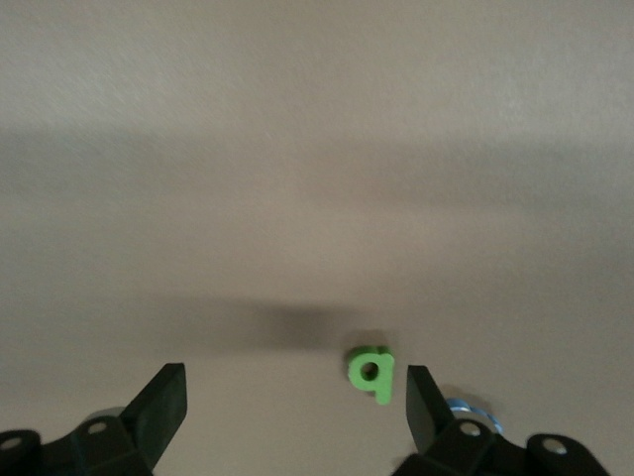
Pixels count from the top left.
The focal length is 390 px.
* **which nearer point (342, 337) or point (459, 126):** Point (459, 126).
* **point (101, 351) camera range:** 211 millimeters.
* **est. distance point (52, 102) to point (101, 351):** 130 millimeters.
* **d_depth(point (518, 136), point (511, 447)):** 77 millimeters.
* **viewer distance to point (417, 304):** 206 millimeters.
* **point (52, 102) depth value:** 176 millimeters.
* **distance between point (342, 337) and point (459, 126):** 123 millimeters.
